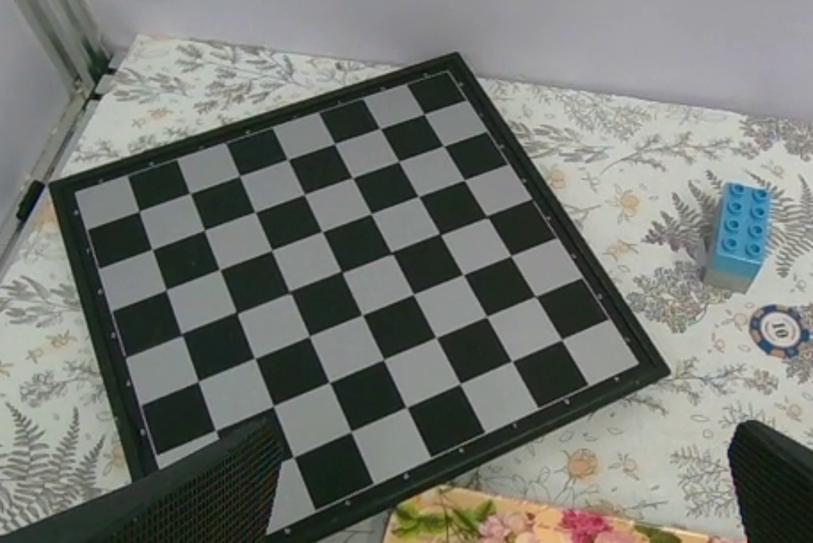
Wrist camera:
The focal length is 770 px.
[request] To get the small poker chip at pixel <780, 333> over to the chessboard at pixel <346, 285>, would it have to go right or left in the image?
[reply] left
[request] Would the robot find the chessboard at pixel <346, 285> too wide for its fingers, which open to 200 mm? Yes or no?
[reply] yes
